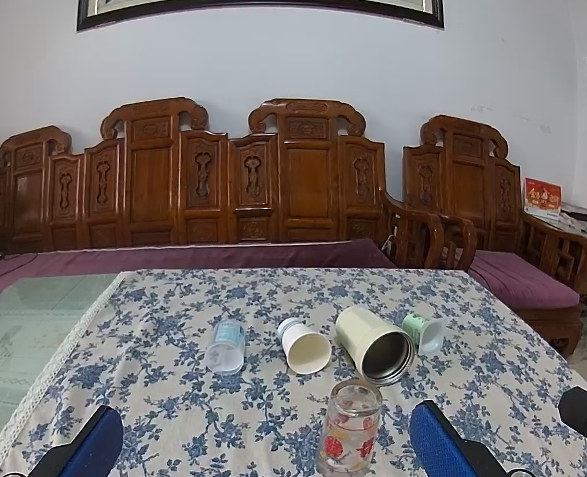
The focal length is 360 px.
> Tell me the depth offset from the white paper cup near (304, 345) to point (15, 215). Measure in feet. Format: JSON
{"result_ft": 3.2}
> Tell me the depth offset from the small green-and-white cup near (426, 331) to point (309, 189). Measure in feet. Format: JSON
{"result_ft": 3.3}
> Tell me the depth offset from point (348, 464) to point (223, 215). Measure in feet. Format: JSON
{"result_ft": 4.0}
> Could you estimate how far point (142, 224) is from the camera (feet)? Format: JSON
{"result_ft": 5.0}
